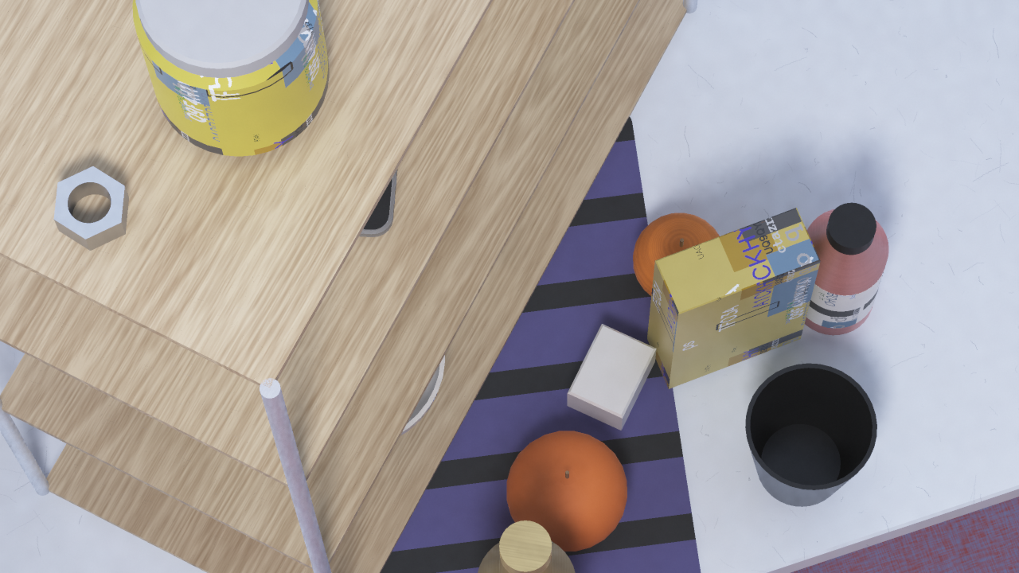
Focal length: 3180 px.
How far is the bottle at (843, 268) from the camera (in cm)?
205.5
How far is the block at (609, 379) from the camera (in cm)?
207.2
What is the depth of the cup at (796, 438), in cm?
202.6
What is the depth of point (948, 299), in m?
2.102
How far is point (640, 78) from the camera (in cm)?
214.8
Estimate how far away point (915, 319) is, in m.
2.097
